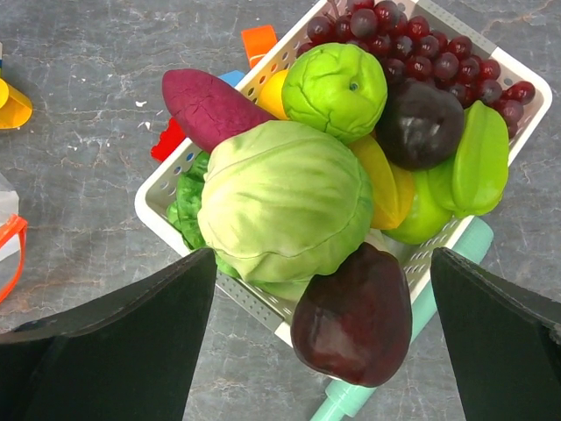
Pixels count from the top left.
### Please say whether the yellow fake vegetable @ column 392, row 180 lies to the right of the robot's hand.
Yep.

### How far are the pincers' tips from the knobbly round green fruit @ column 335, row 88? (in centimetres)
11.6 cm.

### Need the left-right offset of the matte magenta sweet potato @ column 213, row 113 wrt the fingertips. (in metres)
Left 0.074 m.

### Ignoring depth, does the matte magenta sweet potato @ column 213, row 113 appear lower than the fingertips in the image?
Nope.

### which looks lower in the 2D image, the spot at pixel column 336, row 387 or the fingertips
The spot at pixel column 336, row 387.

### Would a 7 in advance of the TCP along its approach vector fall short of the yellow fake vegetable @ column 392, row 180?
Nope.

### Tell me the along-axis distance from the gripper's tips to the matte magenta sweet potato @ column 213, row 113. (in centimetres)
12.7 cm.

